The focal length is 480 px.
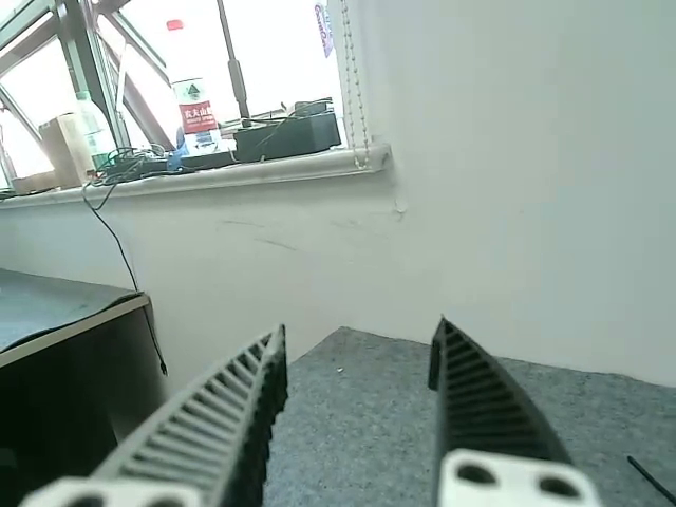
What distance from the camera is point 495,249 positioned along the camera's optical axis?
0.56m

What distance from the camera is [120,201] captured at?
105.8cm

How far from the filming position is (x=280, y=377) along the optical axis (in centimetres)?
11.2

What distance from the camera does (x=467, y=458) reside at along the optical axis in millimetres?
79

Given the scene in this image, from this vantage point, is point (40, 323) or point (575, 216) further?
point (40, 323)

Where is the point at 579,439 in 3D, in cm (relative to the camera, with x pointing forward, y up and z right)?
(44.3, -17.1, 22.5)

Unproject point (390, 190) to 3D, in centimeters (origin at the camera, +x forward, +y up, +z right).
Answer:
(63.3, 8.6, 7.2)

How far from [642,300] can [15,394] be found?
1184 mm

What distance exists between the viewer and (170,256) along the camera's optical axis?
996 millimetres

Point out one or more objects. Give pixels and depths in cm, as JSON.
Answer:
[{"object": "wall", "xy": [506, 160], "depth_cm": 53.0}]

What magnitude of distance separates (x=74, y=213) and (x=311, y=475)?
1027mm

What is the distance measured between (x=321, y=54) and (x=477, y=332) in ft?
1.66

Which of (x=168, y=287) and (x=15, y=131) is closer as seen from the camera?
(x=168, y=287)

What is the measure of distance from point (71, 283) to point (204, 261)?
0.60 m

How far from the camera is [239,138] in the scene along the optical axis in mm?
800

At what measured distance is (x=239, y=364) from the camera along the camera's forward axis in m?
0.11

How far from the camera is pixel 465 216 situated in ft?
1.89

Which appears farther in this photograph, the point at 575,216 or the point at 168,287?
the point at 168,287
